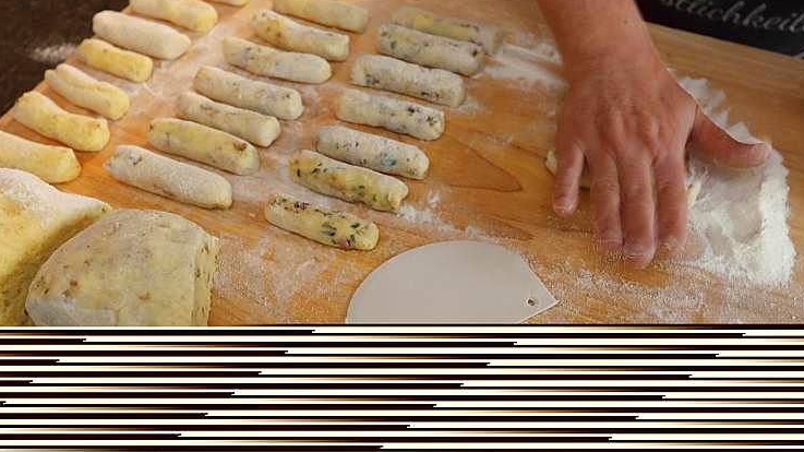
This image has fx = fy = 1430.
Longest visible extent of the ball of herb dough near <129, 273>? Use m.
Answer: 0.137m end to end.
What is the real-world size of the white plastic dough scraper near <450, 286> at its longest? Use m.
Answer: It's about 0.141m long.
How far does the white plastic dough scraper near <450, 286> sit from the ball of herb dough near <129, 273>? Use m.
Answer: roughly 0.242m
